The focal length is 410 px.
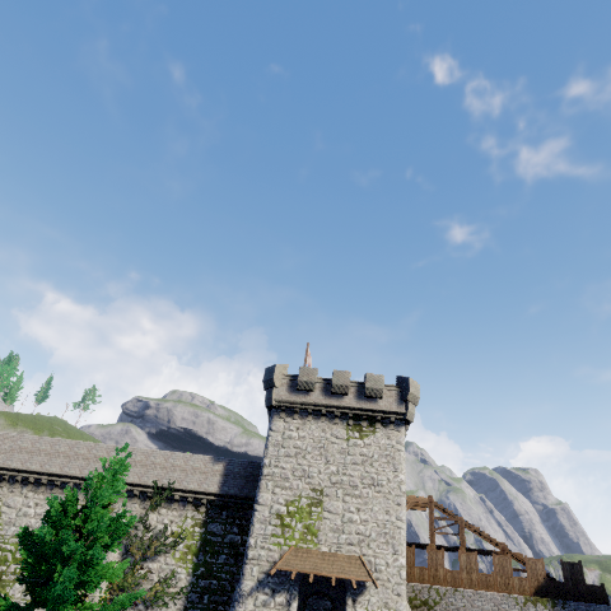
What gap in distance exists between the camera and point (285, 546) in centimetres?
2452

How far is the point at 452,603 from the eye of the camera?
77.6 ft

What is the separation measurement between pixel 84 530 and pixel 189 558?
798 inches

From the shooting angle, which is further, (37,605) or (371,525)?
(371,525)

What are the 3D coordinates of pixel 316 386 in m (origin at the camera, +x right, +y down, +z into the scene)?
(0.91, 6.39, 30.55)

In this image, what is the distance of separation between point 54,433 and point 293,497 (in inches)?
2500

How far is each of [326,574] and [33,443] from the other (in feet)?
79.5

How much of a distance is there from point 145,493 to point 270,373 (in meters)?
12.5

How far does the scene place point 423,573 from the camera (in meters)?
25.5

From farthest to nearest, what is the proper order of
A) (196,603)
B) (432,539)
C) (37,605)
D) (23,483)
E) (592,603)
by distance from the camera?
(23,483) → (432,539) → (196,603) → (592,603) → (37,605)

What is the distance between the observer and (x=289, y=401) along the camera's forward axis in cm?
2986

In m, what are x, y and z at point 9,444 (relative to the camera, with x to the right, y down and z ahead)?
(-22.62, 10.98, 31.50)

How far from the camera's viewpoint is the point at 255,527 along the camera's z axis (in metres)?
25.2

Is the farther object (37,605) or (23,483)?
(23,483)

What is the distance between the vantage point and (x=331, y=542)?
24552mm

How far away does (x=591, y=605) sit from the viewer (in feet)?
71.6

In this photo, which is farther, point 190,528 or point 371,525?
point 190,528

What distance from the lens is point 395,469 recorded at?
89.1ft

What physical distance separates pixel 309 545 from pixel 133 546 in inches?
483

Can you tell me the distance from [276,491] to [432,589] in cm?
1145

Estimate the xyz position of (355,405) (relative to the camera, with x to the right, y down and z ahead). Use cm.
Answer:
(379, 761, 2953)

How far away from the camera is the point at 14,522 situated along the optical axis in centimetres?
2859

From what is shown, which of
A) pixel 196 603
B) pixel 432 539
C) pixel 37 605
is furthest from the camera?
pixel 432 539
